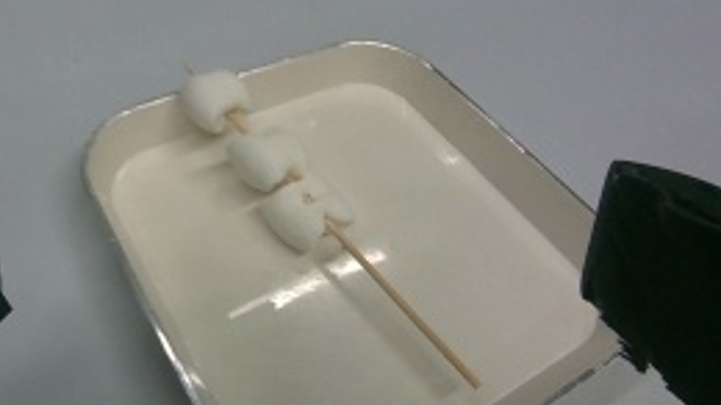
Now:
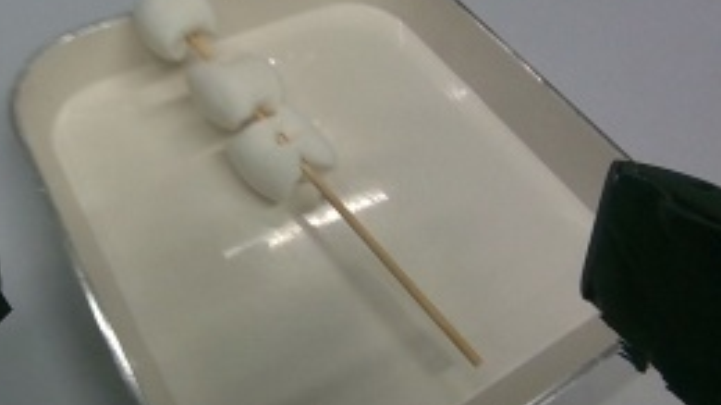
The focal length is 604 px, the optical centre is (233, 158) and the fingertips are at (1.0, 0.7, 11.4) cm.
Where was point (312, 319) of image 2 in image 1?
[336, 350]
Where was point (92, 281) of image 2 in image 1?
[158, 317]
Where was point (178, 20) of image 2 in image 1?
[220, 99]
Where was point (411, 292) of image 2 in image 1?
[421, 327]
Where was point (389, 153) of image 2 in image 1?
[398, 212]
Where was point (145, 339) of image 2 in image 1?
[197, 364]
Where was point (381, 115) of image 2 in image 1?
[390, 179]
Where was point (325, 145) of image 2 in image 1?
[345, 204]
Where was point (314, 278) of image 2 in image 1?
[337, 316]
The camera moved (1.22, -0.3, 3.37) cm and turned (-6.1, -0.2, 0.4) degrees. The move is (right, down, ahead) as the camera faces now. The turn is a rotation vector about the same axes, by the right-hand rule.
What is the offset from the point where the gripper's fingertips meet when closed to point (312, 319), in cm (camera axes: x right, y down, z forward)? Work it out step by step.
Match in image 1: (336, 350)
Lens distortion: small
With the camera's turn undone = (336, 350) rotated by (6.1, 0.2, -0.4) degrees = (336, 281)
Disparity in y = 281 - 319 = -38 px
Pixels from centre = 281 - 158 = 123 px
Depth = (focal length × move down - pixels from centre × move ahead) / disparity = (604 × (-0.3) - 123 × 3.37) / (-38) = (-181.2 - 414.51) / (-38) = -595.71 / (-38) = 15.7 cm
Right of the camera = (x - centre x) × depth / focal length = (312 - 233) × 15.7 / 604 = 2.1 cm
Down from the camera = (y - centre y) × depth / focal length = (319 - 158) × 15.7 / 604 = 4.2 cm
From the fingertips = (right, down, depth) - fingertips = (2.1, 4.2, 15.7) - (1.0, 0.7, 11.4) = (1.1, 3.5, 4.3) cm
If I closed now, would that point be between the fingertips? no
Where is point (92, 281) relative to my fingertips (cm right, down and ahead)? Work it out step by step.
Match in image 1: (158, 317)
Lens distortion: small
With the camera's turn undone = (158, 317) rotated by (6.1, 0.2, -0.4) degrees = (163, 250)
Disparity in x = 163 - 92 = 71 px
Pixels from centre = 163 - 233 = -70 px
Depth = (focal length × move right - pixels from centre × move ahead) / disparity = (604 × 1.22 - (-70) × 3.37) / 71 = (736.88 - (-235.9)) / 71 = 972.78 / 71 = 13.7 cm
Right of the camera = (x - centre x) × depth / focal length = (92 - 233) × 13.7 / 604 = -3.2 cm
Down from the camera = (y - centre y) × depth / focal length = (281 - 158) × 13.7 / 604 = 2.8 cm
From the fingertips = (right, down, depth) - fingertips = (-3.2, 2.8, 13.7) - (1.0, 0.7, 11.4) = (-4.2, 2.1, 2.3) cm
If I closed now, would that point be between the fingertips? no
